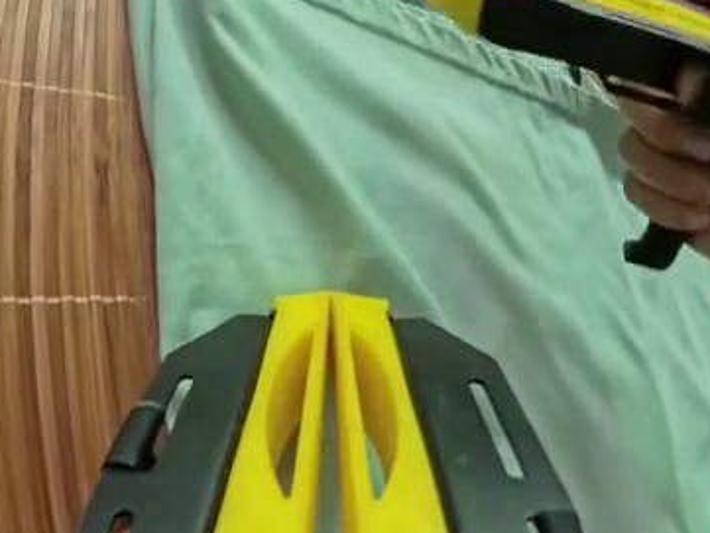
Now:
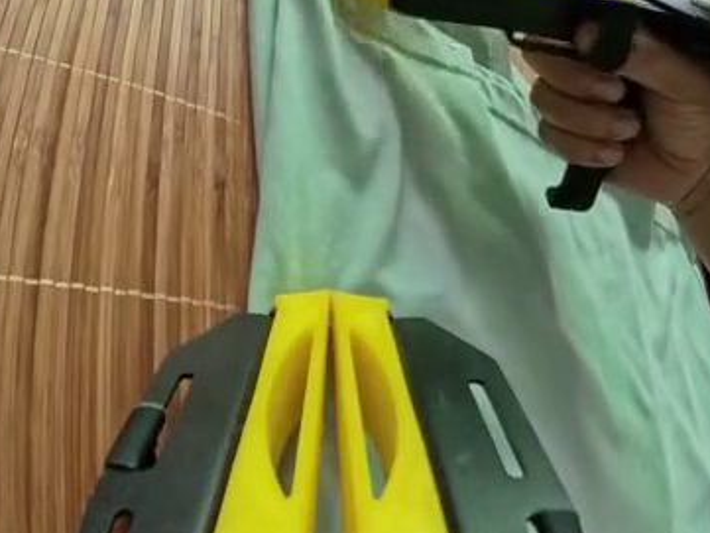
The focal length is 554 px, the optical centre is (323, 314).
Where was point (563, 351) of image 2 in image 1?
[530, 298]
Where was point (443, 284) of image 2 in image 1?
[385, 245]
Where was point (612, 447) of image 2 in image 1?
[601, 398]
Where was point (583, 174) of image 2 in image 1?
moved
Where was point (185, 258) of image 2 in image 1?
[64, 254]
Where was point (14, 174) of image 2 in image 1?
out of view
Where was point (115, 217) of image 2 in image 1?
out of view
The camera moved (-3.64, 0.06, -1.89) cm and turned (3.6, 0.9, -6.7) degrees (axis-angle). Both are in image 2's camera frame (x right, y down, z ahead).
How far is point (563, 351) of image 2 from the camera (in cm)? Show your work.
In image 1: (530, 298)
Lens distortion: too large to triangulate
Estimated depth ~ 33.1 cm
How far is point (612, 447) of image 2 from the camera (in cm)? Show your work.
In image 1: (601, 398)
Lens distortion: too large to triangulate
Estimated depth ~ 35.8 cm
